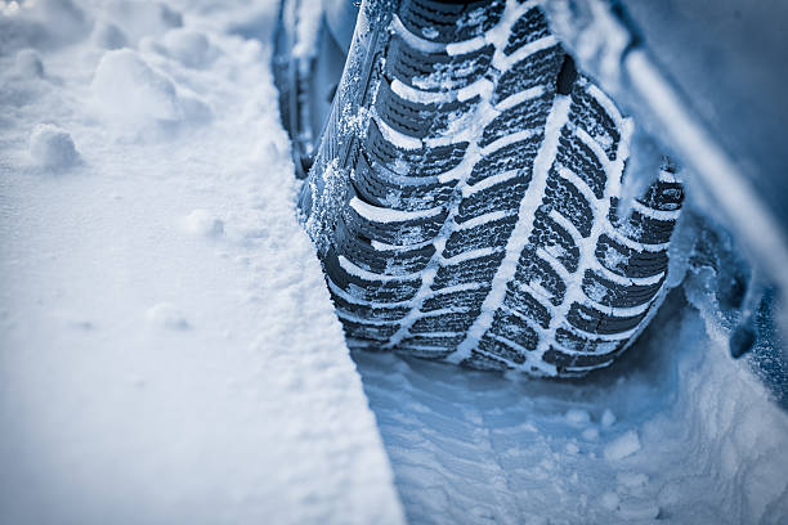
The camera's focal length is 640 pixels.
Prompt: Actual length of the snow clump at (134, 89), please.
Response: 7.0cm

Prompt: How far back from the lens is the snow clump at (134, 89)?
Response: 46.0cm

